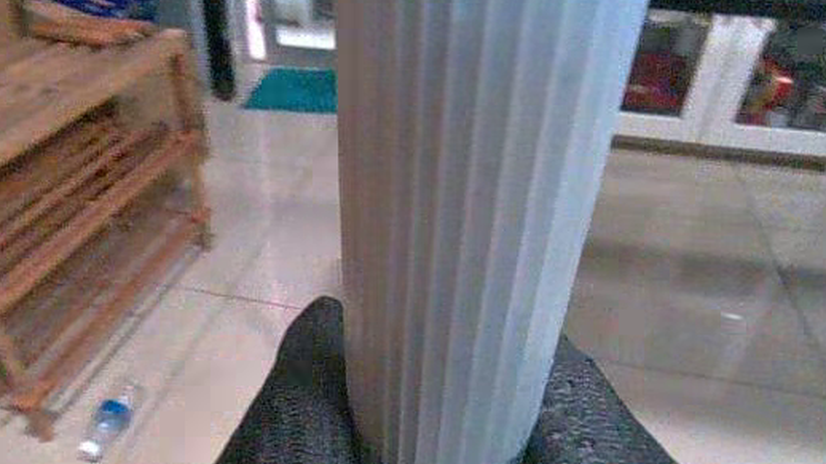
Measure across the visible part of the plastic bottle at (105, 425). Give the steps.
Real size: about 14.1 cm
Endpoints: (82, 458), (136, 384)
Size in the image = sqrt((136 - 82)^2 + (458 - 384)^2) = 92 px
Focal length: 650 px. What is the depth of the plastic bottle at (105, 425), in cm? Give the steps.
Depth = focal length * real size / size in the image = 650 * 14.1 / 92 = 99.6 cm
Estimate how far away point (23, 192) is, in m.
1.042
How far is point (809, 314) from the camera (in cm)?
116.9
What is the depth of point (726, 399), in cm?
102.2
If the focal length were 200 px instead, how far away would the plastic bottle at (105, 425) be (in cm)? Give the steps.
Depth = focal length * real size / size in the image = 200 * 14.1 / 92 = 30.7 cm
